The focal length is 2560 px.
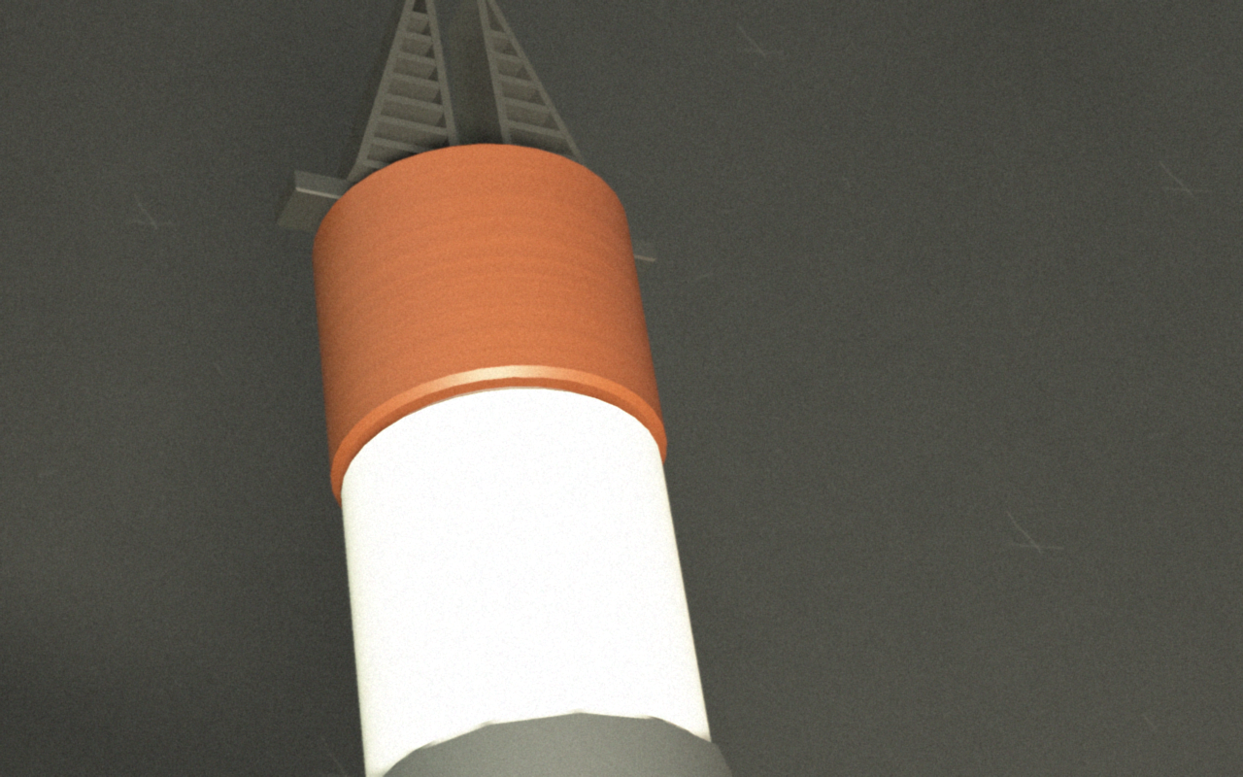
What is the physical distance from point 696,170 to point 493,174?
1.34m

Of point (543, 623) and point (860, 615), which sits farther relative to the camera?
point (860, 615)

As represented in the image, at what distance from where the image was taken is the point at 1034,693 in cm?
162.4

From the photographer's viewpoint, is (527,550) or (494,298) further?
(494,298)

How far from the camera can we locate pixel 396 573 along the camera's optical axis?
498 millimetres

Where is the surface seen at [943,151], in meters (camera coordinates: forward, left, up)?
(1.889, -0.238, 0.175)

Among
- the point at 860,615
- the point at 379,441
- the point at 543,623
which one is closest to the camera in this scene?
the point at 543,623

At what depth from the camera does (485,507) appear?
49.6 cm

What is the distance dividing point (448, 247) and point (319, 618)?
1.15 m

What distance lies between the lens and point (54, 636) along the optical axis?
1.65 meters

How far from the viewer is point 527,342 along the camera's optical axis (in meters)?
0.52

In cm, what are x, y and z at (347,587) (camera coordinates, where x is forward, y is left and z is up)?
(167.2, 17.9, -13.0)

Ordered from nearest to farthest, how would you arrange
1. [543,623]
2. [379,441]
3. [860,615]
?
[543,623]
[379,441]
[860,615]

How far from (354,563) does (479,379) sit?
0.147ft

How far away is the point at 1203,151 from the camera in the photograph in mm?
1888

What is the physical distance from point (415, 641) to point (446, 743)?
26 millimetres

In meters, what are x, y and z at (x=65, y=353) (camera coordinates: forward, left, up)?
(1.784, 0.388, 0.025)

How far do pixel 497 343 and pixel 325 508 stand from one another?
1.21m

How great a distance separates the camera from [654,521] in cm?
51.2

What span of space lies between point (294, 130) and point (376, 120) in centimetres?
135.3

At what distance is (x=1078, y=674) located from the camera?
163.2cm

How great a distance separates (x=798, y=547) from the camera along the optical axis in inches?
66.48
